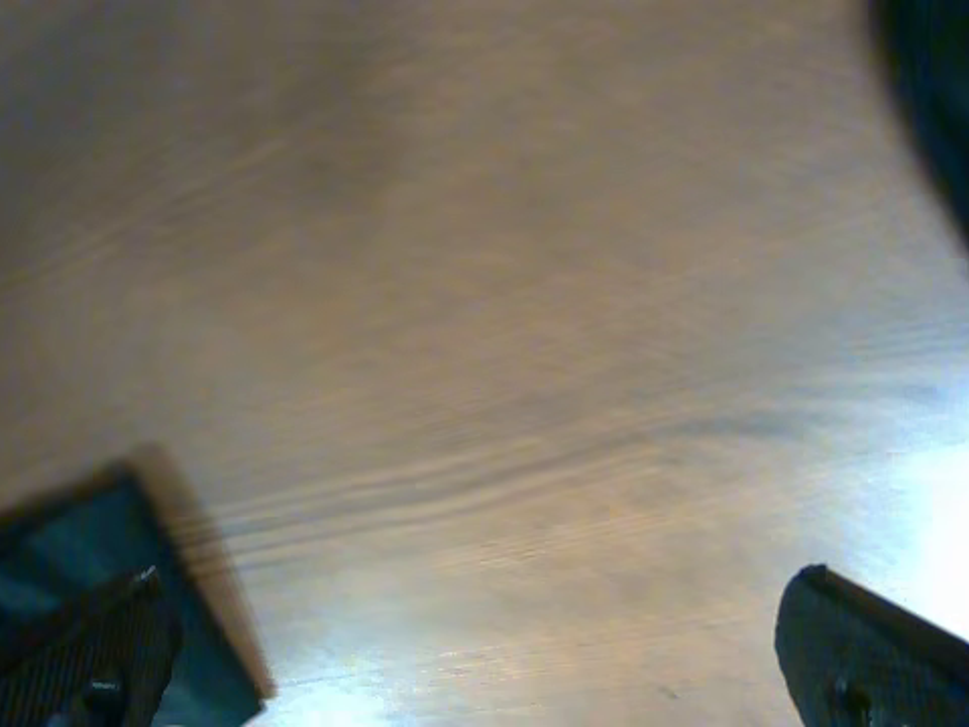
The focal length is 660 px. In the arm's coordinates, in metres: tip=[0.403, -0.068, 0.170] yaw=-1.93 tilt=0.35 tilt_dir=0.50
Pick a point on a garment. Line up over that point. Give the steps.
Garment: at (17, 576)
Spot straight below the gripper: (593, 362)
Gap right in the image: about -0.319 m
Gap up in the image: about -0.142 m
Image right, in the arm's axes = (cos(yaw), sin(yaw)) = (cos(-1.93), sin(-1.93)) = (-0.352, -0.936)
Image up, in the arm's axes = (-sin(yaw), cos(yaw)) = (0.936, -0.352)
Move = gap right * image right + gap up * image up = -0.319 * (-0.352, -0.936) + (-0.142) * (0.936, -0.352) = (-0.021, 0.349) m
New position = tip + move = (0.403, -0.068) + (-0.021, 0.349) = (0.382, 0.281) m
Distance to move = sqrt((-0.021)^2 + 0.349^2) = 0.350 m
Lined up to begin with (within 0.02 m)? 0.350 >= 0.02, so no
